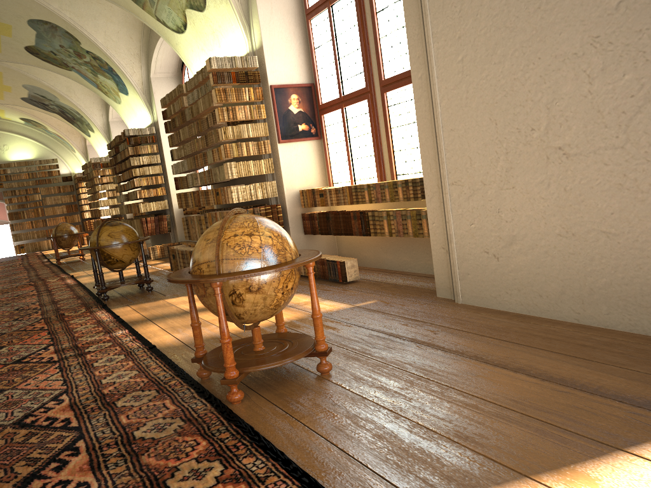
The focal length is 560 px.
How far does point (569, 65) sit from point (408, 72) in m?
3.41

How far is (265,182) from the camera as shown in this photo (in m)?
10.4

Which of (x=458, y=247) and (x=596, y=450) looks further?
(x=458, y=247)

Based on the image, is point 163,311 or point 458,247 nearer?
point 458,247

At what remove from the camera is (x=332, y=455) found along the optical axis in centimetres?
324

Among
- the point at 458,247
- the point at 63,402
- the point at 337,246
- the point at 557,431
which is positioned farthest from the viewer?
the point at 337,246

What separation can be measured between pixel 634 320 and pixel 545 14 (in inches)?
104

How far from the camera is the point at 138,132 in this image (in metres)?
16.3

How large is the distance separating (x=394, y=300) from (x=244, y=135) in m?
4.31

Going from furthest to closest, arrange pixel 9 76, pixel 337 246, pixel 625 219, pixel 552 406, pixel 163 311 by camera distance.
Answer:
pixel 9 76 → pixel 337 246 → pixel 163 311 → pixel 625 219 → pixel 552 406

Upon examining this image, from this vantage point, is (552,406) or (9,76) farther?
(9,76)

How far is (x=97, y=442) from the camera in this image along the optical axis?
12.6 feet

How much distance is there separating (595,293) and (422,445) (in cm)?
250

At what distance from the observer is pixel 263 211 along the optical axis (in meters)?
9.73

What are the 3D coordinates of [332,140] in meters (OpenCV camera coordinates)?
(0.12, -2.03, 9.98)

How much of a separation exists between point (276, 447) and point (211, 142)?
7.37 metres

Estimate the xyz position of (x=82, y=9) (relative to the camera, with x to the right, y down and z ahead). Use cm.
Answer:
(-620, -626, 1436)

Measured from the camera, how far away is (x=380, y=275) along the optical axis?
28.8ft

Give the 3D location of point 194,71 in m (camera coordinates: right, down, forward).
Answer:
(-2.90, -4.08, 12.50)

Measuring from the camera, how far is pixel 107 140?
77.3ft

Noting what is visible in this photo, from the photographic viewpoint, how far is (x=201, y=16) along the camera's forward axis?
10734 millimetres

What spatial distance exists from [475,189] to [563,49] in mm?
1597

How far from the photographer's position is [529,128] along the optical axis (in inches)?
200
